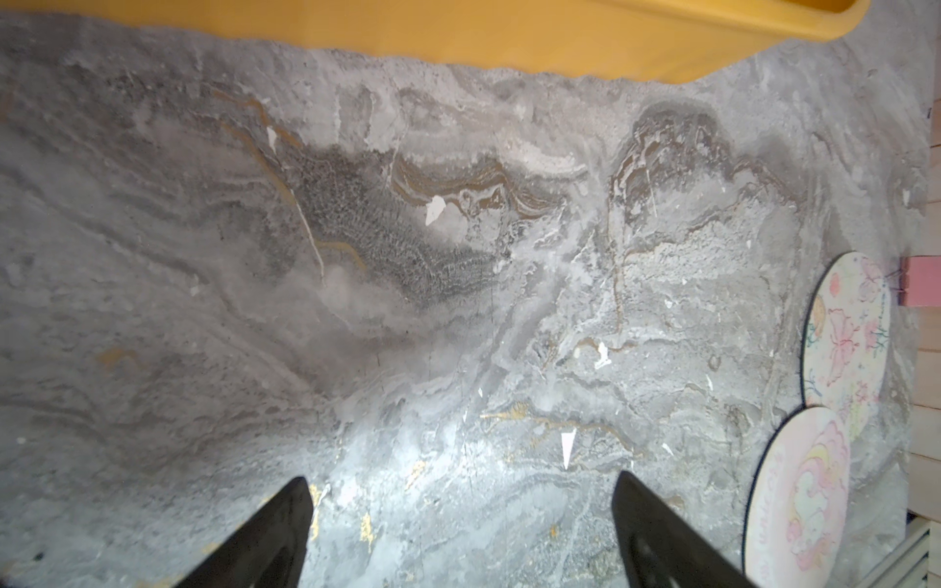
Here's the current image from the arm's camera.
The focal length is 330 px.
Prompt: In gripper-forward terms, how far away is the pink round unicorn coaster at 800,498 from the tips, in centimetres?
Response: About 11.2 cm.

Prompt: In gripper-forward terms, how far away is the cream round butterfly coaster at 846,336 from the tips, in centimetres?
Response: About 18.9 cm.

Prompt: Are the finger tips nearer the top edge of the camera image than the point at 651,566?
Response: Yes.

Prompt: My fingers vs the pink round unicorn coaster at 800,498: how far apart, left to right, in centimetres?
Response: Right: 28.3 cm.

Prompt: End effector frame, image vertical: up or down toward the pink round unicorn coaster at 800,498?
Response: Down.

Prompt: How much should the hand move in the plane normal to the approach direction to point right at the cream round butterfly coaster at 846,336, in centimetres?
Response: Right: 34.9 cm and down: 7.7 cm.

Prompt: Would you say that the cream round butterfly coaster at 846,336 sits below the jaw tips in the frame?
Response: No.

